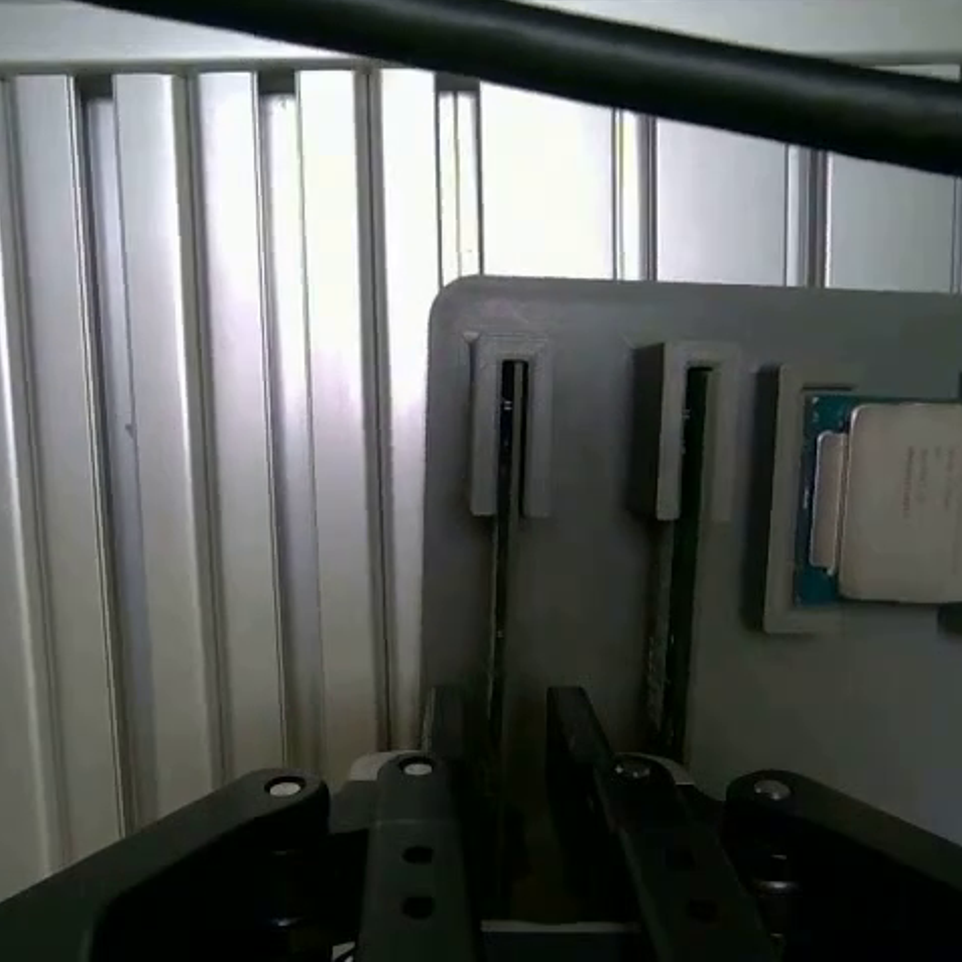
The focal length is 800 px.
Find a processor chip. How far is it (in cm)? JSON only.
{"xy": [920, 489], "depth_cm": 16.5}
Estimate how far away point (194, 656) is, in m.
0.189
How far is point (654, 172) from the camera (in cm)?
18.1
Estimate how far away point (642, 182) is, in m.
0.181
